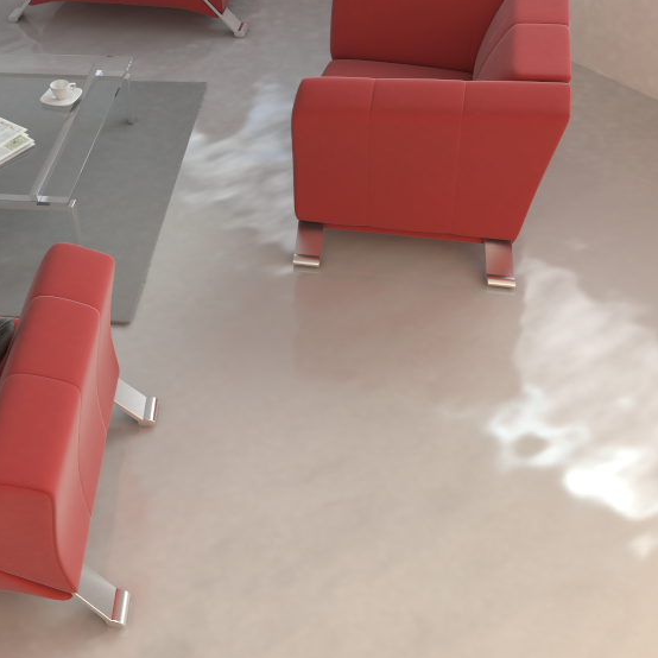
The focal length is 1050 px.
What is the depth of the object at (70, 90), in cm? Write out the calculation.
Opposite edges: (42, 94), (82, 93)
Real size ≈ 16.2 cm
Apparent size = sqrt((82 - 42)^2 + (94 - 93)^2) = 40 px
Distance from the camera = focal length * real size / apparent size = 1050 * 16.2 / 40 = 425.2 cm
